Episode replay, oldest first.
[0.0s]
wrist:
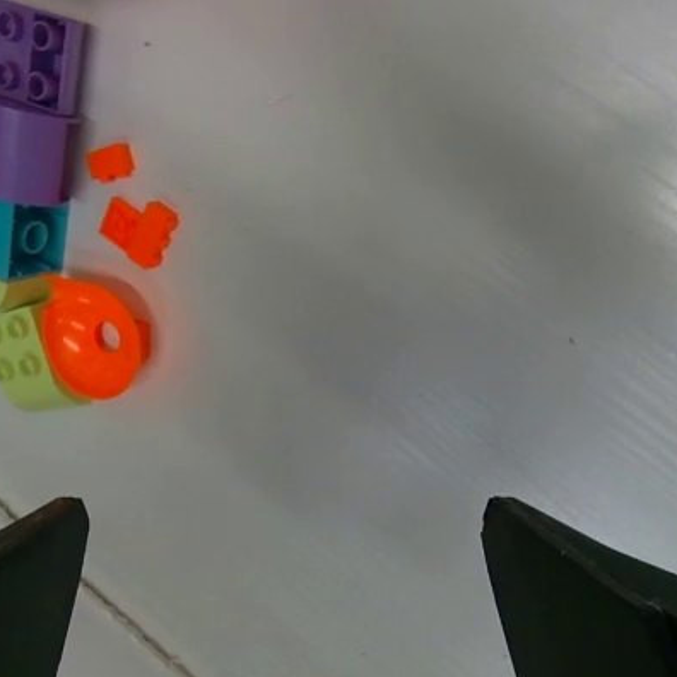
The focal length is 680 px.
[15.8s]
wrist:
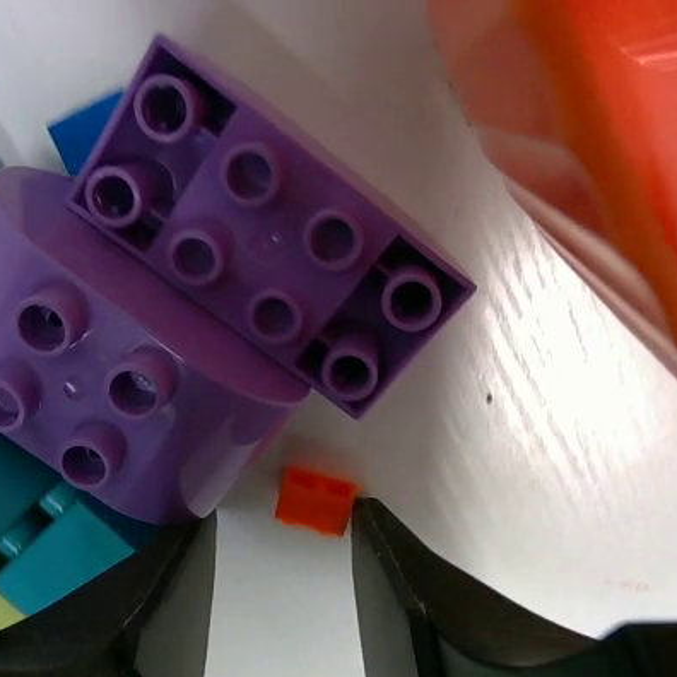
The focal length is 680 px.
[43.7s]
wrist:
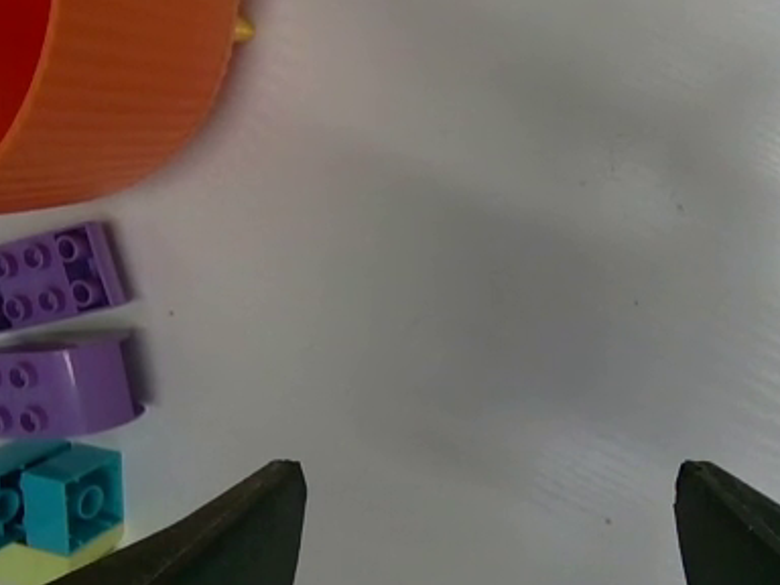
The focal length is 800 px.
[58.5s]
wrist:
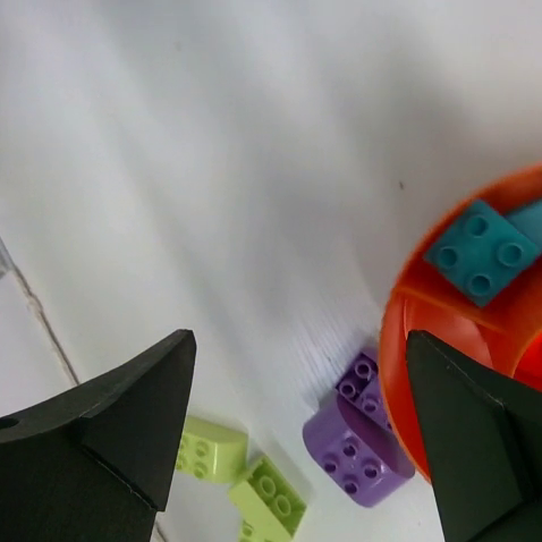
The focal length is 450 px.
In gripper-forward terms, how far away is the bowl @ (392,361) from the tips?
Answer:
0.010 m
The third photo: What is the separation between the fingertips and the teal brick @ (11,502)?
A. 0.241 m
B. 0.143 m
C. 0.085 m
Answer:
A.
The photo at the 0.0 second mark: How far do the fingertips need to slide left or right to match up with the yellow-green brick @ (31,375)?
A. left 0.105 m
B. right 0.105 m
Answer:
A.
